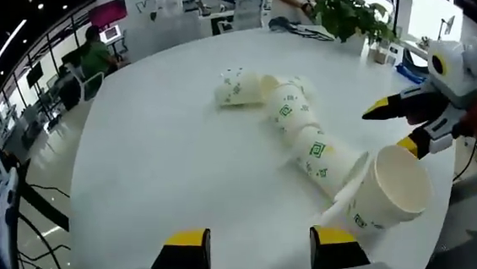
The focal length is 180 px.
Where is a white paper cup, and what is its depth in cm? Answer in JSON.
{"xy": [291, 114], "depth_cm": 24.6}
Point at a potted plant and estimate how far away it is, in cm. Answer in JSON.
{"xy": [348, 17], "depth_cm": 50.9}
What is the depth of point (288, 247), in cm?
17.4
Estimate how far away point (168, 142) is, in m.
0.289
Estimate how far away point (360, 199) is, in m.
0.154
